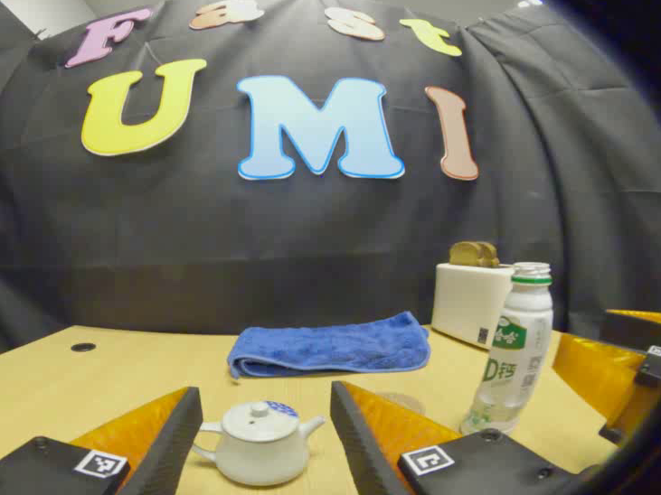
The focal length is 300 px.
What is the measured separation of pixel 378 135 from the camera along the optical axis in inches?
25.39

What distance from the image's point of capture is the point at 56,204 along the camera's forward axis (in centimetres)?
46.5

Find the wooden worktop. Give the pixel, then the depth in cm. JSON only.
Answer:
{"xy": [42, 384], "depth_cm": 21.4}

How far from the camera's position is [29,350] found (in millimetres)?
300

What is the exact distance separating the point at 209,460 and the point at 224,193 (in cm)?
56.9

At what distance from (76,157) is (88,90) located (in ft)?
0.92

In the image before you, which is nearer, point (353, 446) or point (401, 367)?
point (353, 446)

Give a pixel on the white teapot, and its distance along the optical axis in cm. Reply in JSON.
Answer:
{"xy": [259, 453], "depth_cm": 15.5}

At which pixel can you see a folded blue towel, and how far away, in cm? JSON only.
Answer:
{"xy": [330, 345], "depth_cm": 46.9}

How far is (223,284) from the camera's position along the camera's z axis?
1.944 feet

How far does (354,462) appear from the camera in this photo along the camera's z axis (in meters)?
0.08

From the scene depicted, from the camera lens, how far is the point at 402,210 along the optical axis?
66.2cm

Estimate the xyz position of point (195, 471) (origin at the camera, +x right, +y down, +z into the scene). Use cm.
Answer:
(-10.3, 23.2, 16.0)

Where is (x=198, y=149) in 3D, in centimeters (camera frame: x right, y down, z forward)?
(-29.4, -26.7, 58.2)

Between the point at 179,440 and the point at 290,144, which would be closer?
the point at 179,440

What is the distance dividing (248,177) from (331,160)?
196mm

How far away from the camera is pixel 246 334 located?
1.782ft

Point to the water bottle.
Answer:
(513, 350)

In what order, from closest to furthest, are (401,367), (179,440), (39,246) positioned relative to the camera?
(179,440), (401,367), (39,246)

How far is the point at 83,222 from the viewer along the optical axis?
1.635ft

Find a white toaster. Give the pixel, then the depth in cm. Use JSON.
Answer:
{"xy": [468, 300], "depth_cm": 50.8}

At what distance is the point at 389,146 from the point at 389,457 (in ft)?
2.25
